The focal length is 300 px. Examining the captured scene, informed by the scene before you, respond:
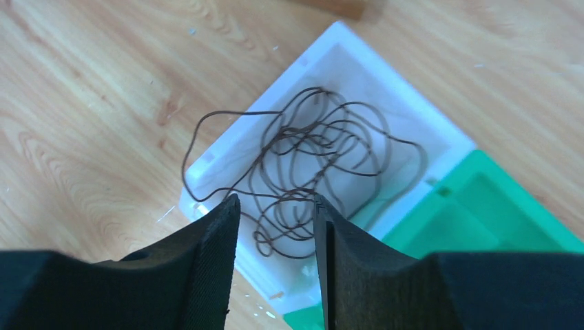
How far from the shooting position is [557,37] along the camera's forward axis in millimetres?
257

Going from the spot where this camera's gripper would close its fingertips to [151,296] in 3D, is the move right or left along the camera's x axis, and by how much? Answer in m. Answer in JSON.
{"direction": "left", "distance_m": 0.019}

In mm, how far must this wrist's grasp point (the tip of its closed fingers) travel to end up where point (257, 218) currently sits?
122

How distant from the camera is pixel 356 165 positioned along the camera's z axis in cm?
25.5

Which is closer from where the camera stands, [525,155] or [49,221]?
[525,155]

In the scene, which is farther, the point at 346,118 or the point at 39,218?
the point at 39,218

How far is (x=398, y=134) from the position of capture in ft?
0.760

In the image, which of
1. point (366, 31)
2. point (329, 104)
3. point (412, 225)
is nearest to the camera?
point (412, 225)

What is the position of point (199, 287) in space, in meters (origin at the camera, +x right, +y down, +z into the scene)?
(-0.023, 0.032, 0.075)

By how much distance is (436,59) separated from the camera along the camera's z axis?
0.866 ft

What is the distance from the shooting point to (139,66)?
11.25 inches

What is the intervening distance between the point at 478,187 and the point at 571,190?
0.121 metres

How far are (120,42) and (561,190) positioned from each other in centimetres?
42.4

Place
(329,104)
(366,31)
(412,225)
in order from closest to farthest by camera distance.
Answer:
(412,225) → (329,104) → (366,31)

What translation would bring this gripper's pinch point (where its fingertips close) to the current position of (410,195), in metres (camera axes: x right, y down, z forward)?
(0.082, 0.001, 0.036)

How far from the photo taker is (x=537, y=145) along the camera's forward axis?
253 millimetres

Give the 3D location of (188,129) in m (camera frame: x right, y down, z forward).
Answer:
(-0.095, -0.032, 0.278)

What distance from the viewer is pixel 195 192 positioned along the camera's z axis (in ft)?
0.676

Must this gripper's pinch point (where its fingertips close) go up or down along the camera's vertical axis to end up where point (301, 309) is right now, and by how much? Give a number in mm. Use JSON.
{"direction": "down", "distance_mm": 87}

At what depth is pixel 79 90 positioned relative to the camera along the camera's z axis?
11.39 inches

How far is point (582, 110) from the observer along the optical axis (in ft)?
0.826

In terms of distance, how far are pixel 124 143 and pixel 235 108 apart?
4.41 inches

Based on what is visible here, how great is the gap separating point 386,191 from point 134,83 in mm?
254

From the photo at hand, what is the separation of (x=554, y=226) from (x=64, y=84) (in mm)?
416

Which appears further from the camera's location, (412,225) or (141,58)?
(141,58)

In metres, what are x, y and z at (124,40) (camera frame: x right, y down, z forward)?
(-0.161, -0.121, 0.288)

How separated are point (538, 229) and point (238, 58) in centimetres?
26.5
